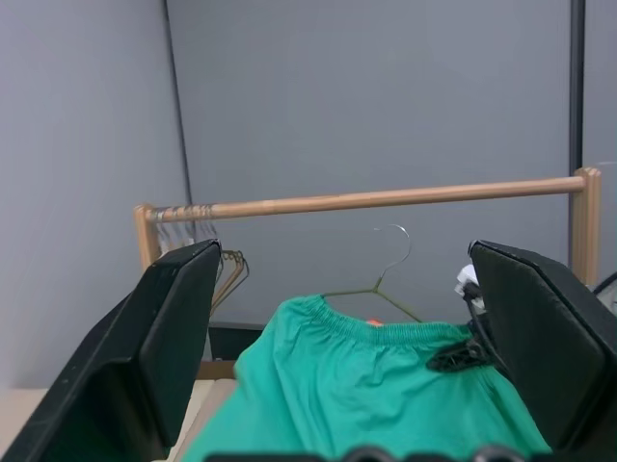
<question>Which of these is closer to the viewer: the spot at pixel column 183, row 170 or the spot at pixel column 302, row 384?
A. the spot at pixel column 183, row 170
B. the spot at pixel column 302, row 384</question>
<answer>B</answer>
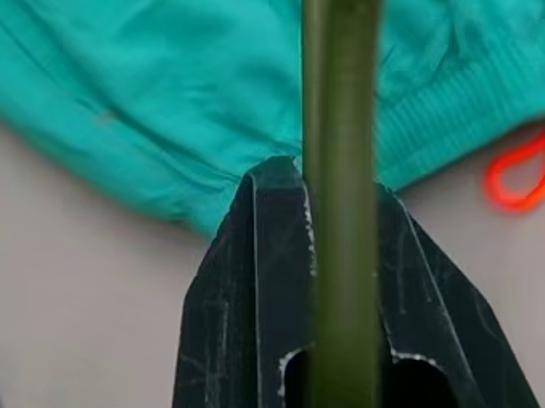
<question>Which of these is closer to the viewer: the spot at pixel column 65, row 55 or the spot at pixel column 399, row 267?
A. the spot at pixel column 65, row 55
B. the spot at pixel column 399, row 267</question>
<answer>B</answer>
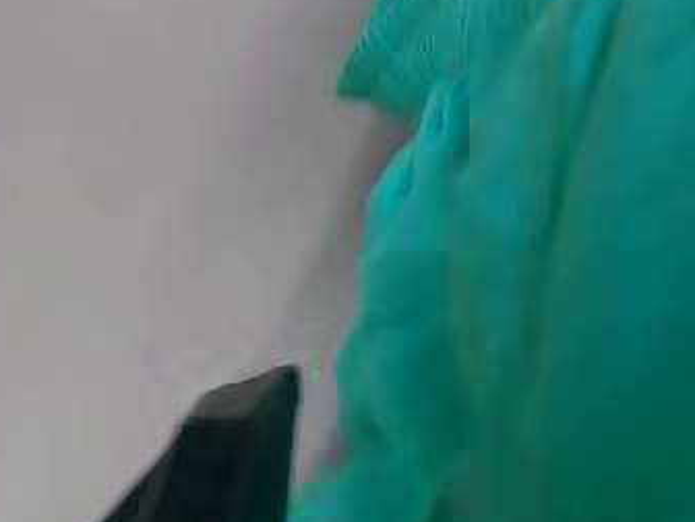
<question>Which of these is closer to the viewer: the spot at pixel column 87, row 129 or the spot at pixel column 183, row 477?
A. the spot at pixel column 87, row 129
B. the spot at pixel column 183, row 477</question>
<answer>B</answer>
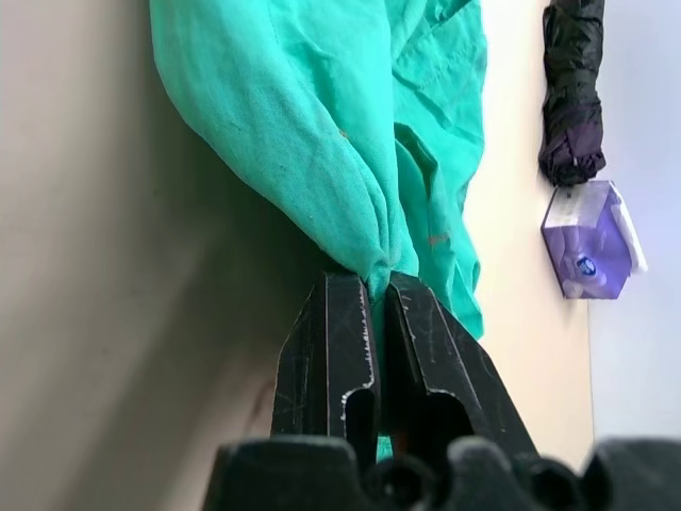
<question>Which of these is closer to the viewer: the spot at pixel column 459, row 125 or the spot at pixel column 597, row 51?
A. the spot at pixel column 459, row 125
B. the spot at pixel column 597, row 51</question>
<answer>A</answer>
